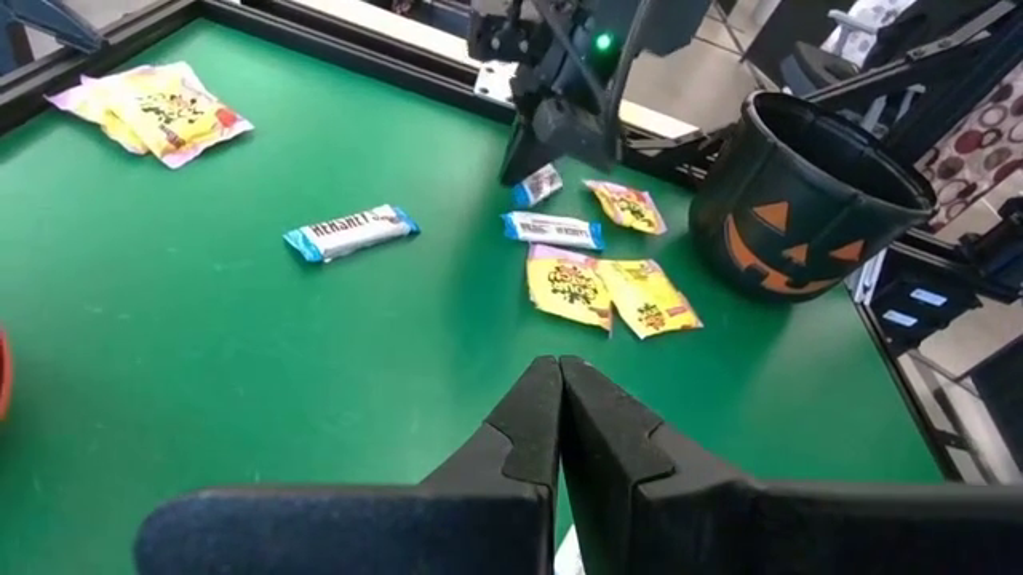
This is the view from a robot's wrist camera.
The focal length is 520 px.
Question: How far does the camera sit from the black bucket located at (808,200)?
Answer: 384mm

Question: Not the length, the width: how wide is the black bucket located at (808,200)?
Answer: 143mm

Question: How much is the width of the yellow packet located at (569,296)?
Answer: 68mm

